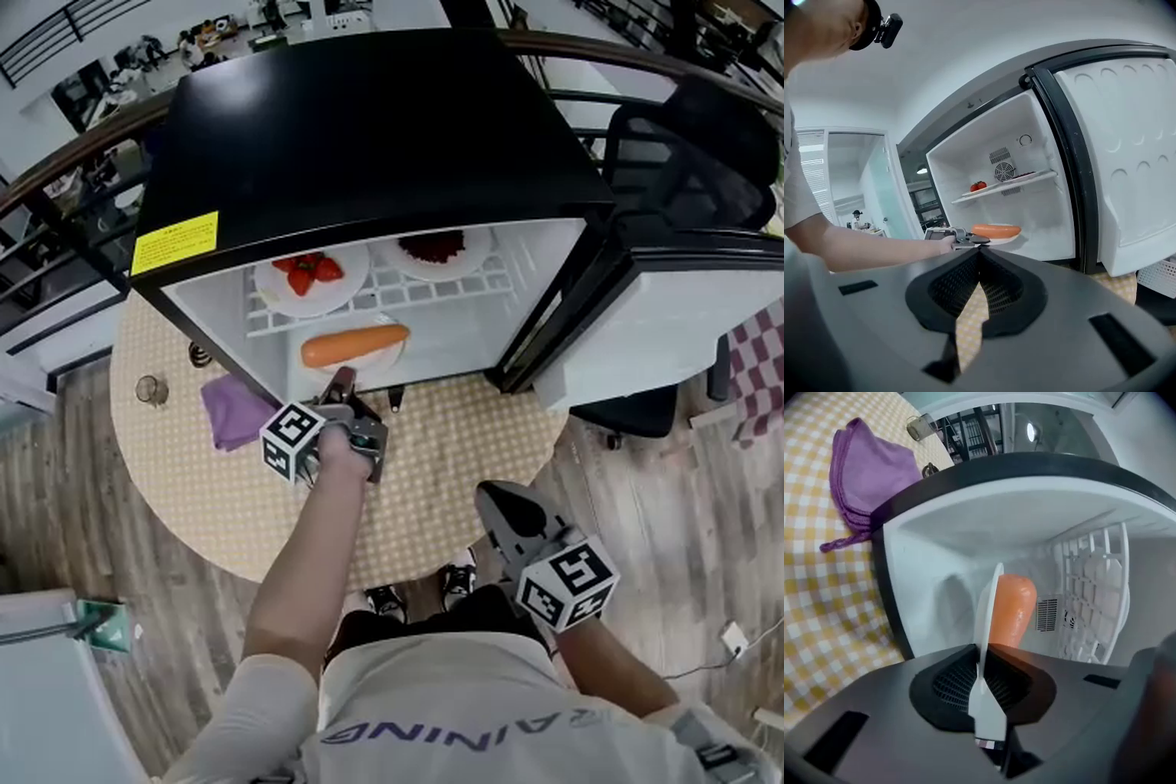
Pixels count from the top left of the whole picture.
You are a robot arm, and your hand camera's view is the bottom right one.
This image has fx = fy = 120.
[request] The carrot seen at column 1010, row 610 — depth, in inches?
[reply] about 4.0 inches
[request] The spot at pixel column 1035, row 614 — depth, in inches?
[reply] about 9.6 inches
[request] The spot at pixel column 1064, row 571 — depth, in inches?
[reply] about 7.9 inches
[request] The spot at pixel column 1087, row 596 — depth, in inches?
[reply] about 5.4 inches
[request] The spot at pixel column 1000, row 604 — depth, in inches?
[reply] about 4.1 inches
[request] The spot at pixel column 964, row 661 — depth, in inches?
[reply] about 3.2 inches
